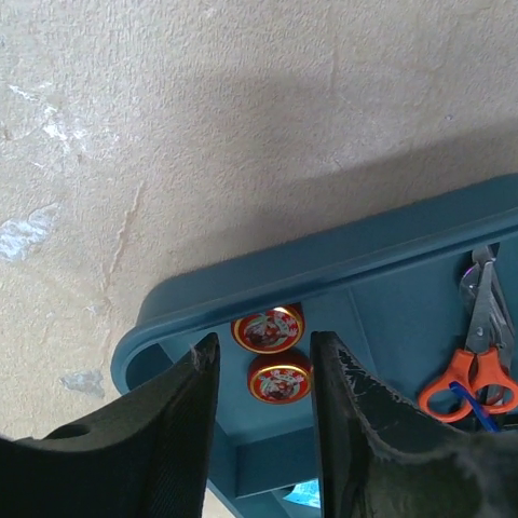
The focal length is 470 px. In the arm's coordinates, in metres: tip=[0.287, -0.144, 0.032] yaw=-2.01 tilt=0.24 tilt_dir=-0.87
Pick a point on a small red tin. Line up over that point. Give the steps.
Small red tin: at (267, 331)
Where the gripper would land: (271, 318)
Error right in the image ≈ -0.001 m
Error up in the image ≈ -0.007 m
Image right, in the arm's axes = (cos(yaw), sin(yaw)) = (cos(-2.01), sin(-2.01)) = (-0.425, -0.905)
Image up, in the arm's axes = (-sin(yaw), cos(yaw)) = (0.905, -0.425)
Move = error right · image right + error up · image up = -0.001 · (-0.425, -0.905) + (-0.007) · (0.905, -0.425) = (-0.006, 0.004) m
Goal = tip + move = (0.287, -0.144) + (-0.006, 0.004) = (0.281, -0.140) m
Distance to move = √((-0.006)² + 0.004²) = 0.007 m
Lined up before moving (within 0.02 m)? 0.007 < 0.02, so yes
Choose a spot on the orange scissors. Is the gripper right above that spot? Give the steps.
Orange scissors: at (477, 371)
Where the gripper would land: (271, 318)
Error right in the image ≈ 0.083 m
Error up in the image ≈ -0.038 m
Image right, in the arm's axes = (cos(yaw), sin(yaw)) = (cos(-2.01), sin(-2.01)) = (-0.425, -0.905)
Image up, in the arm's axes = (-sin(yaw), cos(yaw)) = (0.905, -0.425)
Move = error right · image right + error up · image up = 0.083 · (-0.425, -0.905) + (-0.038) · (0.905, -0.425) = (-0.070, -0.059) m
Goal = tip + move = (0.287, -0.144) + (-0.070, -0.059) = (0.217, -0.203) m
Distance to move = √((-0.070)² + (-0.059)²) = 0.092 m
Lined up (within 0.02 m)? 0.092 ≥ 0.02, so no
